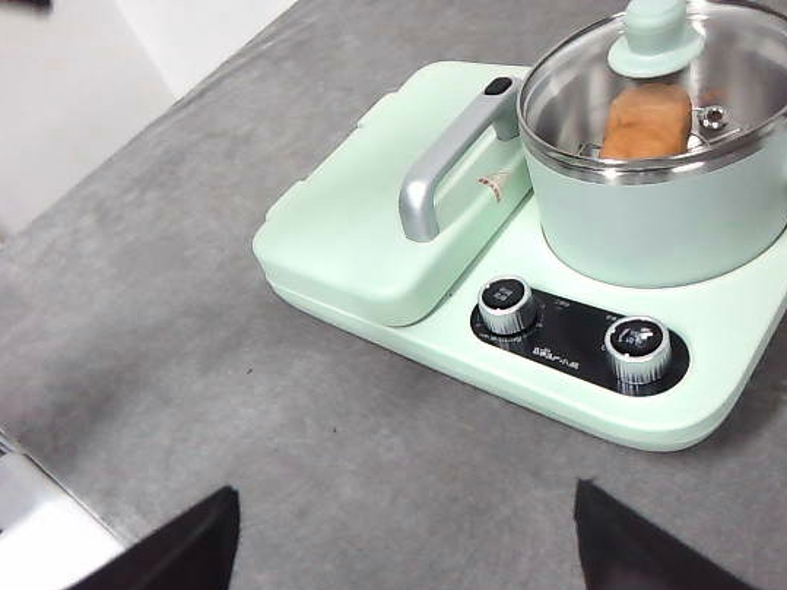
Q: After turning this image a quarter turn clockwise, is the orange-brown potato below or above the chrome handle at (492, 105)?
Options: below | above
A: below
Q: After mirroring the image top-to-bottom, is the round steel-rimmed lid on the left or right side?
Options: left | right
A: right
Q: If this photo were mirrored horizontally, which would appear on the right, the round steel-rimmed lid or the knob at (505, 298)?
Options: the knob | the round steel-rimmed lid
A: the knob
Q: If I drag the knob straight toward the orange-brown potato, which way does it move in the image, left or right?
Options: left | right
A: right
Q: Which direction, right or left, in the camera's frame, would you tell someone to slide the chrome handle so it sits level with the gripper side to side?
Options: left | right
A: left
